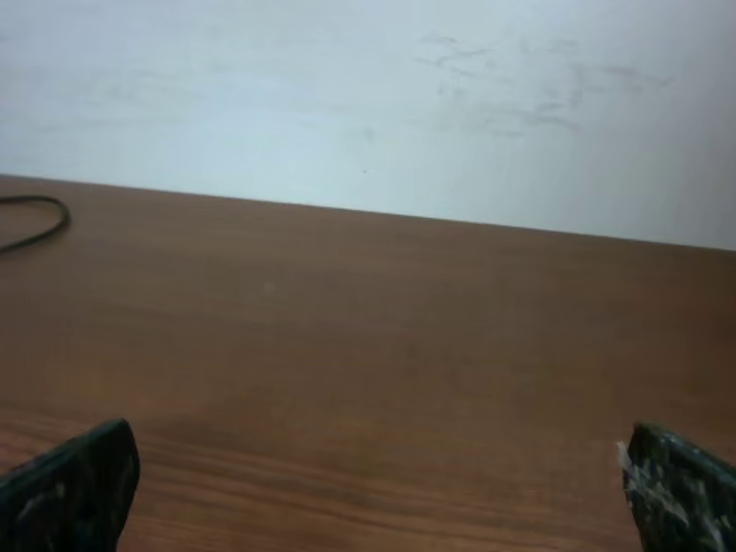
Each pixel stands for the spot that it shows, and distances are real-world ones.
Pixel (321, 479) and pixel (706, 131) sit about 53.9 cm from each other.
From where the picture was taken, pixel (706, 131) is about 52.8 cm away.
The depth of pixel (388, 246) exceeds that of pixel (232, 483) by 26.8 cm.
The distance between the lens and pixel (667, 353) is 40.7 cm.
